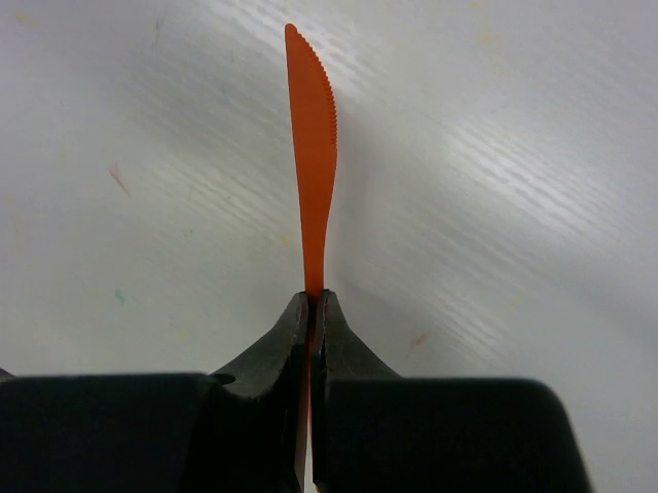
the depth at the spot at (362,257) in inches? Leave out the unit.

6.7

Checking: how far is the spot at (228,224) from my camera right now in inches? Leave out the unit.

6.7

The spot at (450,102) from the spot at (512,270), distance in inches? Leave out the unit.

2.8

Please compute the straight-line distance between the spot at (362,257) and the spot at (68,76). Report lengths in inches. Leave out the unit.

5.4

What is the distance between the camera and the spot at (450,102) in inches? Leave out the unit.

5.9

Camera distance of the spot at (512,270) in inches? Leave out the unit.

6.5

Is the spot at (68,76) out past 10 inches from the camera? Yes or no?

No

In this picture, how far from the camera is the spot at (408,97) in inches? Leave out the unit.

6.0

